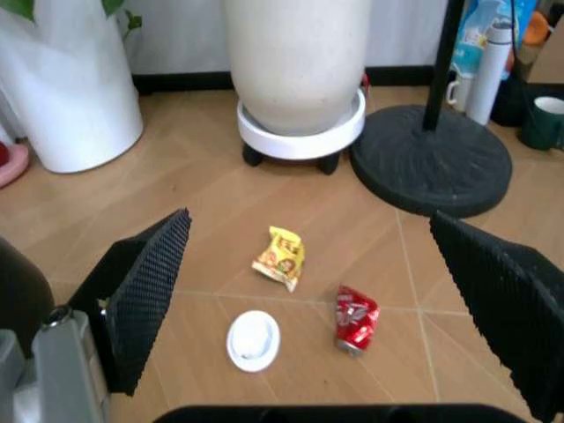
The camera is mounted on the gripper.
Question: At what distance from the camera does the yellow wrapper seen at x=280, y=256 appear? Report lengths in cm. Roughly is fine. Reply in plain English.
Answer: Estimated at 62 cm.

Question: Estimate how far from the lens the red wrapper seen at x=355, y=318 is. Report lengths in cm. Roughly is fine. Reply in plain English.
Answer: Somewhere near 47 cm.

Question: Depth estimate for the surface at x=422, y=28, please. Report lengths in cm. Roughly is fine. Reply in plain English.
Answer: 106 cm or so.

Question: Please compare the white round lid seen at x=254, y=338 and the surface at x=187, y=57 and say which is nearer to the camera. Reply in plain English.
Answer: The white round lid seen at x=254, y=338, it seems.

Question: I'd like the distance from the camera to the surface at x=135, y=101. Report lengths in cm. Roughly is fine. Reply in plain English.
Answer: About 102 cm from the camera.

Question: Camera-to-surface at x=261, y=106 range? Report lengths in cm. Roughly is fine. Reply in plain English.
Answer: Around 73 cm.

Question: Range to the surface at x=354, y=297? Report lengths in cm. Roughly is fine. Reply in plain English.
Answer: I'd estimate 50 cm.

